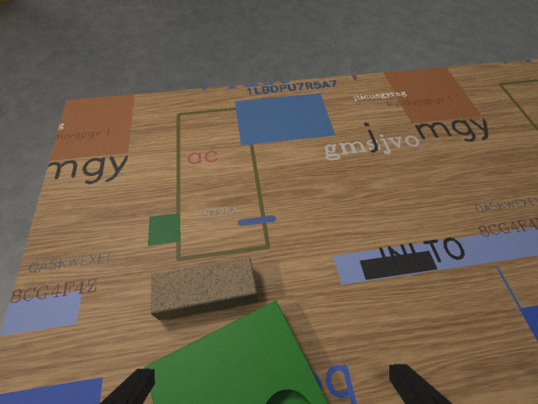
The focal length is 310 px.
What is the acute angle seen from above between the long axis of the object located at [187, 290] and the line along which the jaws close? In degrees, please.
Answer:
~10°
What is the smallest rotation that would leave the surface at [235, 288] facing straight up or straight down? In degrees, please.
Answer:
~0°
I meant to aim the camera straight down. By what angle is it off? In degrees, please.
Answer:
~32°
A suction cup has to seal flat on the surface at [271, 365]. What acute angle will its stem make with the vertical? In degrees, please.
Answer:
~0°
